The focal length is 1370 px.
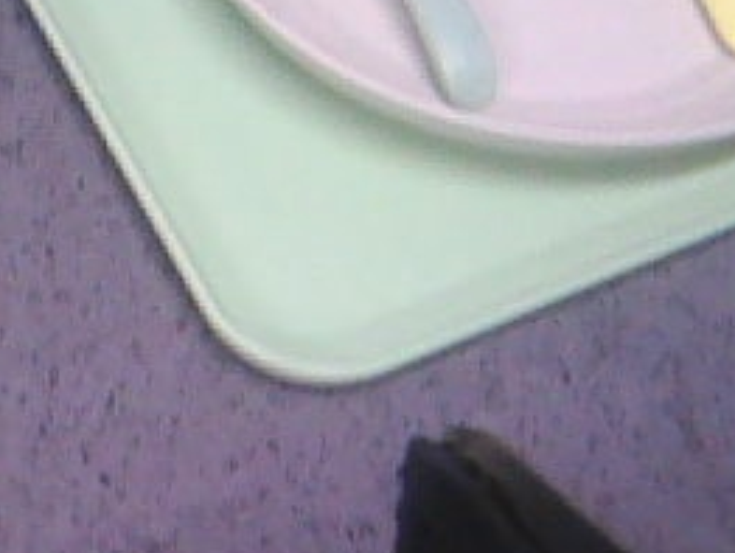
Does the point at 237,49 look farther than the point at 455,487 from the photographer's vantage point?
Yes

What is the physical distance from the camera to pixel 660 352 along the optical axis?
36.6 centimetres

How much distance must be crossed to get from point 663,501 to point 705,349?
0.149 feet

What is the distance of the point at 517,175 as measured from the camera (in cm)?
38.5

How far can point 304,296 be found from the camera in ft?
1.167

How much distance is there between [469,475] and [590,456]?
0.244 m

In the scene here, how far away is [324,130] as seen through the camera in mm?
384

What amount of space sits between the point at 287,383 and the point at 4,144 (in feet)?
0.342

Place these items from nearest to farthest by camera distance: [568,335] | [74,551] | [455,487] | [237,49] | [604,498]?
[455,487] → [74,551] → [604,498] → [568,335] → [237,49]

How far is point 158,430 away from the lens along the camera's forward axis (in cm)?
33.3

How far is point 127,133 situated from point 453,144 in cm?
9.1

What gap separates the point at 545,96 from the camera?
401 mm

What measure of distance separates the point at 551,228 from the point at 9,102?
153 millimetres

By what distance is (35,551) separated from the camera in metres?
0.313

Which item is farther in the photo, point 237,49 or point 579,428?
point 237,49

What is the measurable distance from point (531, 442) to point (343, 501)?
0.162ft

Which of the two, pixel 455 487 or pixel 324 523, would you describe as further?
pixel 324 523

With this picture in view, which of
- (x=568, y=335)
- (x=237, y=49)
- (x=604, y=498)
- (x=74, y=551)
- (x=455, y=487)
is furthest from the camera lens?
(x=237, y=49)

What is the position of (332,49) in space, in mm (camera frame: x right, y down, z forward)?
(-10, -66, 397)

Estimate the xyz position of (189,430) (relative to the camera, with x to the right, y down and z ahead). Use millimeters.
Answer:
(-43, 38, 334)

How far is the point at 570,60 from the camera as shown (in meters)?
0.409

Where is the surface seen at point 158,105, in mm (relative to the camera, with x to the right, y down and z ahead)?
(-58, -48, 380)

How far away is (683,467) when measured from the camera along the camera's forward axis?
1.148ft
